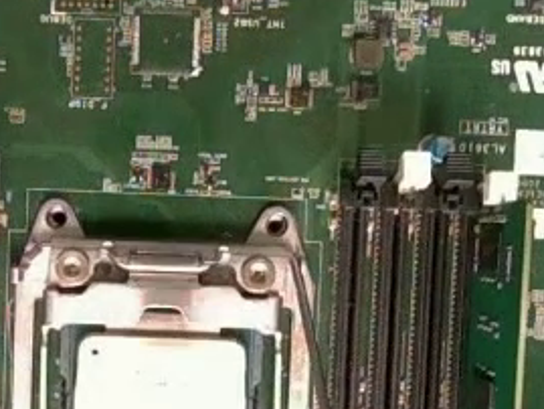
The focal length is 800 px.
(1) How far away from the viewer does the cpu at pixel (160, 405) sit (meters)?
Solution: The cpu at pixel (160, 405) is at a depth of 0.197m.
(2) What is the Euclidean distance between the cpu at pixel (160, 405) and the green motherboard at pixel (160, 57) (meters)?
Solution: Measured point to point, the cpu at pixel (160, 405) and the green motherboard at pixel (160, 57) are 0.089m apart.
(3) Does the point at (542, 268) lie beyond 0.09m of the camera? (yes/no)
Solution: yes
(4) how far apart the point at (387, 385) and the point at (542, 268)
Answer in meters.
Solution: The distance separating the point at (387, 385) and the point at (542, 268) is roughly 0.051m.
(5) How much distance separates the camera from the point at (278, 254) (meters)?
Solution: Along the camera's viewing axis, the point at (278, 254) is 0.205m out.
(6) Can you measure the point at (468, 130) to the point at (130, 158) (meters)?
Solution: Measured in 3D, the distance from the point at (468, 130) to the point at (130, 158) is 0.088m.
